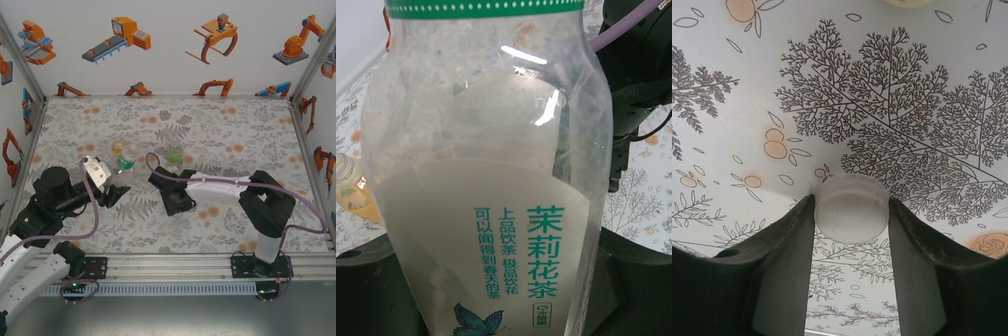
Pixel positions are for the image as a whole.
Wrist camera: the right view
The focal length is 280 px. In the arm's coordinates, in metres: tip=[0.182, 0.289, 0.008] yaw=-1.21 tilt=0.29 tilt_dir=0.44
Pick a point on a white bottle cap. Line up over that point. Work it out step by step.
White bottle cap: at (853, 218)
Going straight down, the gripper lands at: (852, 202)
Offset right in the picture ≈ 0.001 m
Offset up in the picture ≈ 0.000 m
Picture right, in the arm's axes = (cos(yaw), sin(yaw)) = (cos(-1.21), sin(-1.21)) = (0.353, -0.936)
Picture up, in the arm's axes = (-sin(yaw), cos(yaw)) = (0.936, 0.353)
Move = offset right × picture right + offset up × picture up = 0.001 × (0.353, -0.936) + 0.000 × (0.936, 0.353) = (0.000, -0.001) m
Goal = tip + move = (0.182, 0.289) + (0.000, -0.001) = (0.182, 0.288) m
Length of the move = √(0.000² + (-0.001)²) = 0.001 m
Lined up before the move (within 0.02 m)? 0.001 < 0.02, so yes
